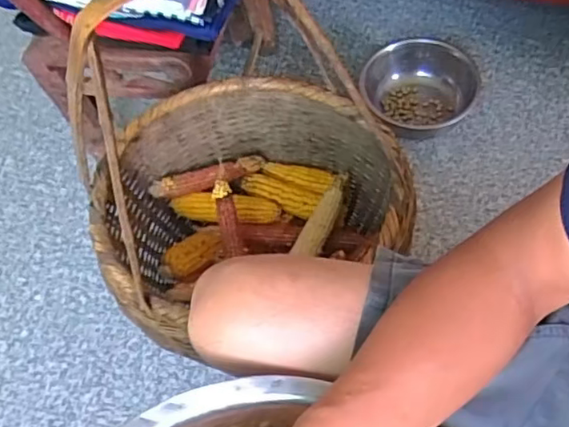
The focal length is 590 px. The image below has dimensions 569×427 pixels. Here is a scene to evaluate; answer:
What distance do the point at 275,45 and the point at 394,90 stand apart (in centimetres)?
27.0

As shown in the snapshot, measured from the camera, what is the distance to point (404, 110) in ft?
3.838

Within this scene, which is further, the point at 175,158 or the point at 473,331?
the point at 175,158

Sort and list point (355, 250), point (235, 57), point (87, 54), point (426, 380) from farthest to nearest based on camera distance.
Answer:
point (235, 57)
point (355, 250)
point (87, 54)
point (426, 380)

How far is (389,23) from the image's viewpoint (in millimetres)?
1291

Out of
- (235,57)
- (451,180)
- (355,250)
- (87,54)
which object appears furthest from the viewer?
(235,57)

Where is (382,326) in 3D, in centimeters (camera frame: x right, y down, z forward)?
(6.8, 7.7, 39.7)

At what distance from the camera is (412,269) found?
1.606ft

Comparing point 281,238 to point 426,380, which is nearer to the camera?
point 426,380

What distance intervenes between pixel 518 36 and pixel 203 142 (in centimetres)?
73.8

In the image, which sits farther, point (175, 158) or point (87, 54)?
point (175, 158)

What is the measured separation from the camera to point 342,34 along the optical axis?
130.7cm

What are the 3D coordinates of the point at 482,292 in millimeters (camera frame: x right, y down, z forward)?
(132, 52, 377)

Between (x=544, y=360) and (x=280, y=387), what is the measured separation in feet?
0.652

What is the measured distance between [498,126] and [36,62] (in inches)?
31.42

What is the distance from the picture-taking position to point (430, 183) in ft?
3.527

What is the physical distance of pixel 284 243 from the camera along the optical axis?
915 mm

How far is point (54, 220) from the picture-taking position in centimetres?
113.9

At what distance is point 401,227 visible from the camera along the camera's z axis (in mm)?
699

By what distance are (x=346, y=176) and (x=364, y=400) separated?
587 millimetres

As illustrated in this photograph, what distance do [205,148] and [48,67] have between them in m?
0.251

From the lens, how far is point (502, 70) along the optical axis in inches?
46.71

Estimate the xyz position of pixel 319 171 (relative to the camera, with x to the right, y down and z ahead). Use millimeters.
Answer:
(61, -67, 957)
